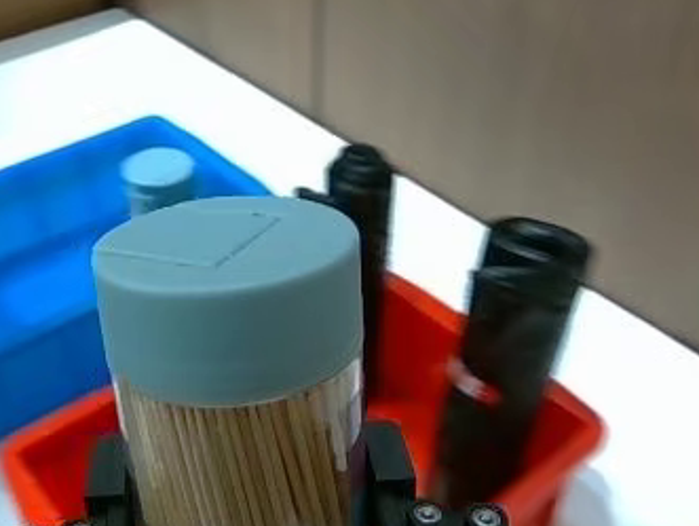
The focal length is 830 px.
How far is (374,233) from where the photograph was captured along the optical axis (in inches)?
17.18

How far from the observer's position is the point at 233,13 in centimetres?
81.5

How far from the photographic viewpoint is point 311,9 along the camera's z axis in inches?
28.36

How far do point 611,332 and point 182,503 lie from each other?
48.8 cm

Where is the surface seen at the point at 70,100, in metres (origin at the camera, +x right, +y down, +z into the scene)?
(-0.281, -0.164, 0.804)

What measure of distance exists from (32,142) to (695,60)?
21.58 inches

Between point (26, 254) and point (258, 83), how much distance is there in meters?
0.32

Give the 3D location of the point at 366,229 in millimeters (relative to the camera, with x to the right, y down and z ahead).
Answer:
(8, -18, 435)

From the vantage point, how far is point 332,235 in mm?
144

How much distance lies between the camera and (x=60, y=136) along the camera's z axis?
74.9 centimetres

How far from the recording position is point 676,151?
1.710ft

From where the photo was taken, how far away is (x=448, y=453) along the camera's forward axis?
43.5 cm

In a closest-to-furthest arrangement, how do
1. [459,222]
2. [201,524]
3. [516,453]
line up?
1. [201,524]
2. [516,453]
3. [459,222]

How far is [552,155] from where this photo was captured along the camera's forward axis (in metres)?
0.59

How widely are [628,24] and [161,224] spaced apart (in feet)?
1.42

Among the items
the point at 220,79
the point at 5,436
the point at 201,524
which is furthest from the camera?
the point at 220,79

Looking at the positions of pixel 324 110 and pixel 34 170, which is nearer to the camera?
pixel 34 170

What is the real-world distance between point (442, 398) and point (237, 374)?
1.022 feet

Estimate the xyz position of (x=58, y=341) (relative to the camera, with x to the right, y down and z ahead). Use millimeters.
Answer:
(-168, 45, 466)

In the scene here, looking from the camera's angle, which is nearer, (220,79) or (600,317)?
(600,317)

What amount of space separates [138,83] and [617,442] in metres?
0.57

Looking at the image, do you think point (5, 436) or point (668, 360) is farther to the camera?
point (668, 360)

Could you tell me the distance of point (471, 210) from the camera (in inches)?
26.62
